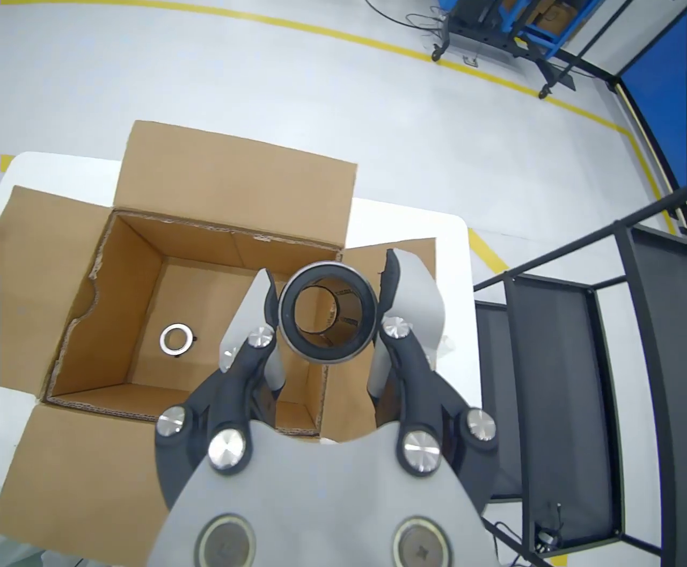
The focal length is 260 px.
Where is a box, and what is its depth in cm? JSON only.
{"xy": [206, 209], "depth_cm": 32.5}
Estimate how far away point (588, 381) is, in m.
0.77
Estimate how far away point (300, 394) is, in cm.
42.9
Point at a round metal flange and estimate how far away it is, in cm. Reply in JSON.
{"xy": [165, 349], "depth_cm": 40.2}
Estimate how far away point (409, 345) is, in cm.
8.2
